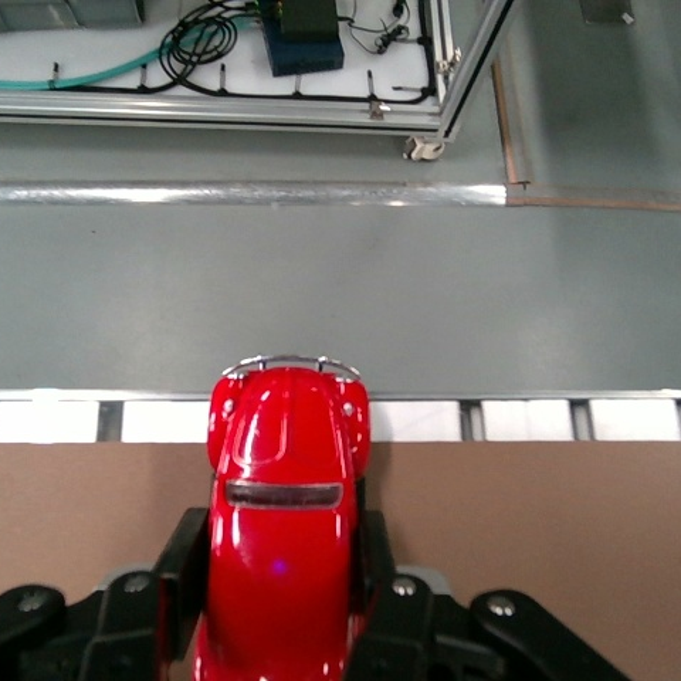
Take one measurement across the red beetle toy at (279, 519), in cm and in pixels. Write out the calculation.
True size: about 3.6 cm
Edge pixels: (211, 516), (356, 524)
Apparent size = sqrt((356 - 211)^2 + (524 - 516)^2) = 145 px
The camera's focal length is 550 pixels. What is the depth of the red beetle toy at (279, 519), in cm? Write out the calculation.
Depth = focal length * true size / apparent size = 550 * 3.6 / 145 = 13.7 cm
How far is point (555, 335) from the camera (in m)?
1.003
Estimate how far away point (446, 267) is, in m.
1.022
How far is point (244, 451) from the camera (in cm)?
13.6
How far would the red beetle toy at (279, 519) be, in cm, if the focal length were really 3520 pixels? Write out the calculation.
Depth = focal length * true size / apparent size = 3520 * 3.6 / 145 = 87.4 cm
